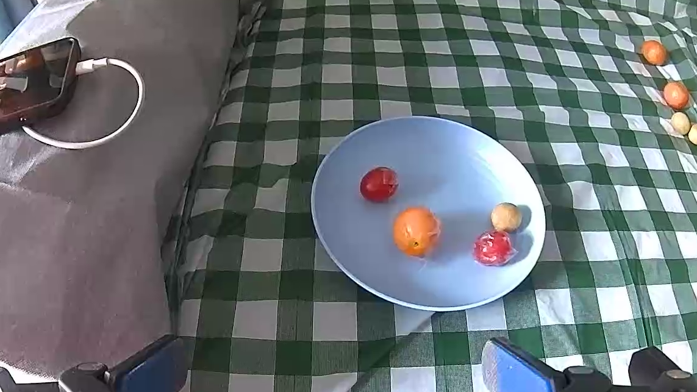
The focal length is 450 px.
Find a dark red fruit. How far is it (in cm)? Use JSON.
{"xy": [378, 184], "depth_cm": 37.4}
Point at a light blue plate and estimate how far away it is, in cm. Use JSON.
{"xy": [449, 153], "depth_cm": 41.4}
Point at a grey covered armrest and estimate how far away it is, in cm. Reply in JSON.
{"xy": [64, 202], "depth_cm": 23.8}
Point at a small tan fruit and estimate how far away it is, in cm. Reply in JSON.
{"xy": [505, 216], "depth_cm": 36.1}
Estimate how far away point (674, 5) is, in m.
0.545
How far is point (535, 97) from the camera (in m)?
0.470
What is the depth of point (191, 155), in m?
0.376
